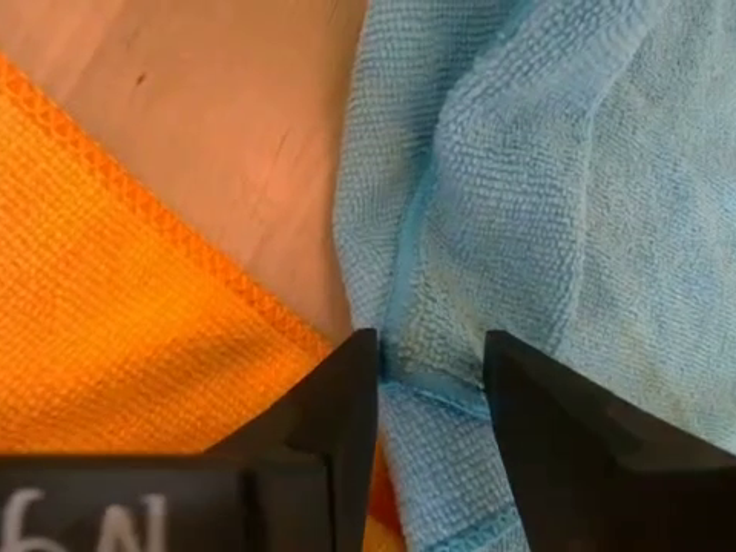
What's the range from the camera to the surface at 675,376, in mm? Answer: Roughly 185 mm from the viewpoint.
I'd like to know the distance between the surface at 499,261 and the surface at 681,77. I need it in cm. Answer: The distance is about 13.2 cm.
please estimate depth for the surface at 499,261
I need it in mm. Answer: That's 120 mm.
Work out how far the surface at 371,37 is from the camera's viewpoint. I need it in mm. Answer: Approximately 118 mm.
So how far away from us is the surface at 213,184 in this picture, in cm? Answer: 11.2 cm.
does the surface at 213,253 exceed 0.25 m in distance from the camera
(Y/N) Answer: N
